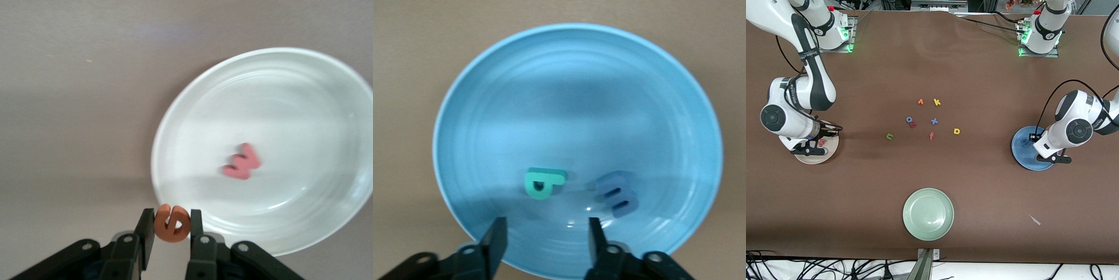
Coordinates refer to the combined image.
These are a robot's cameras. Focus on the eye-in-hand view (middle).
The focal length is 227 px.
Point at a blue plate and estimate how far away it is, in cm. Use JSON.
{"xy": [489, 76], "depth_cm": 14.7}
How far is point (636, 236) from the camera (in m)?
0.185
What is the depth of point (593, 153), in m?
0.170
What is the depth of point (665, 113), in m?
0.151
